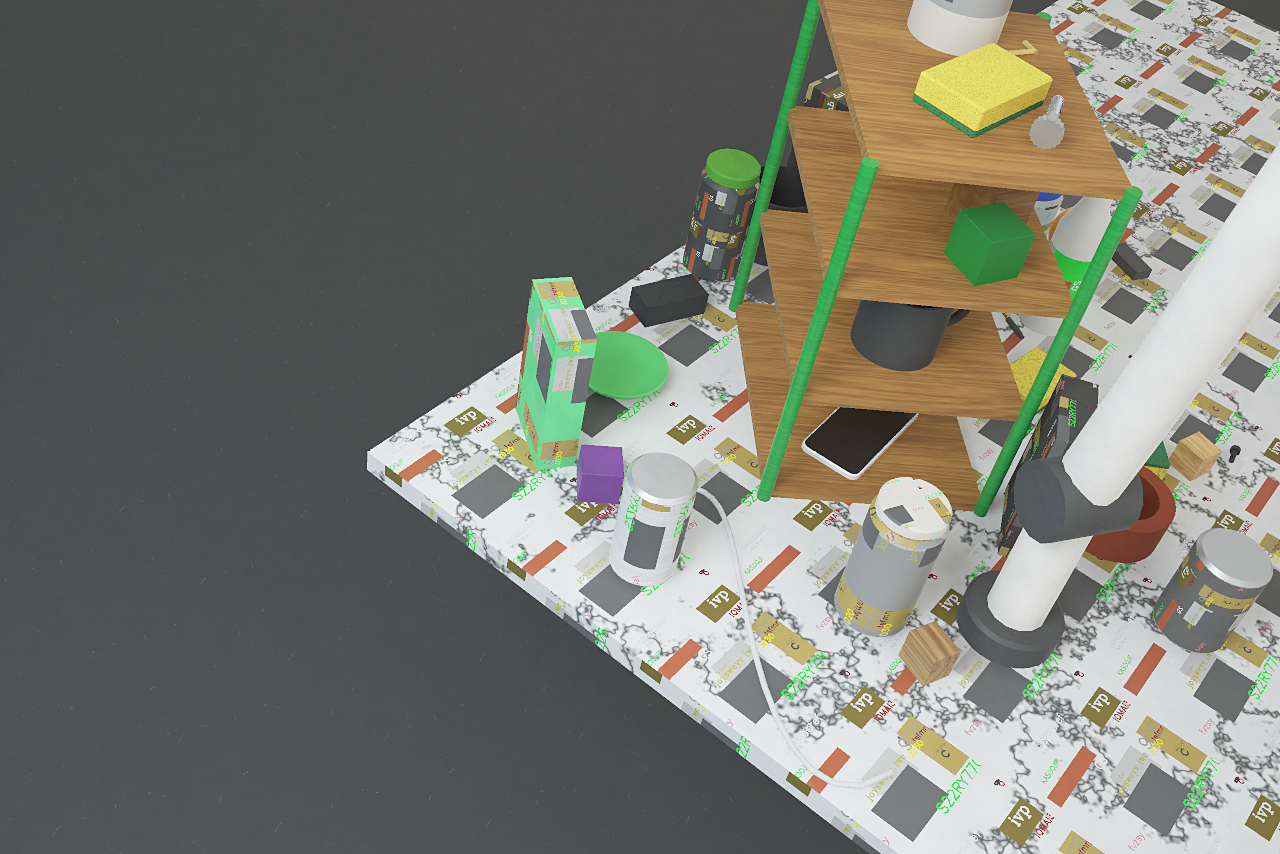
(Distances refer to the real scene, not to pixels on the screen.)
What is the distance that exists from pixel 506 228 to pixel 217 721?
1.206 m

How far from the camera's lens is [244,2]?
320.4 cm

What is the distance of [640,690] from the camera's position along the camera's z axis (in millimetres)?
2029

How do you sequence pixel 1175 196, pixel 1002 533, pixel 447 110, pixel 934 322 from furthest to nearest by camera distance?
1. pixel 447 110
2. pixel 1175 196
3. pixel 1002 533
4. pixel 934 322

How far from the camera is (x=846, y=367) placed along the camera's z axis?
55.05 inches

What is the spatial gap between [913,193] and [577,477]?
0.436 m

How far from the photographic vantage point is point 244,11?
3176mm

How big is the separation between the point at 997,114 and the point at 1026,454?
0.387m

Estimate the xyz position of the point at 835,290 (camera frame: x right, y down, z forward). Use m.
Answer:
(0.174, -0.121, 1.260)

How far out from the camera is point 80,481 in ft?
7.024

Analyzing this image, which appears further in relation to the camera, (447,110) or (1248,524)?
(447,110)

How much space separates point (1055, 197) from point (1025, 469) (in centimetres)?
58.7

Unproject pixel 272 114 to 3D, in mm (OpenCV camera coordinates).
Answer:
(-753, -641, 2907)

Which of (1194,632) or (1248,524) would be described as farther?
(1248,524)

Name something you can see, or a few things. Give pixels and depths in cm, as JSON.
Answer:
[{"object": "bolt", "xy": [1049, 126], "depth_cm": 121.9}]

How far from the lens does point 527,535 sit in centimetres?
136.8

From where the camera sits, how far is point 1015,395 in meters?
1.409

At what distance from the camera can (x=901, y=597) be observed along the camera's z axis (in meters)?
1.299
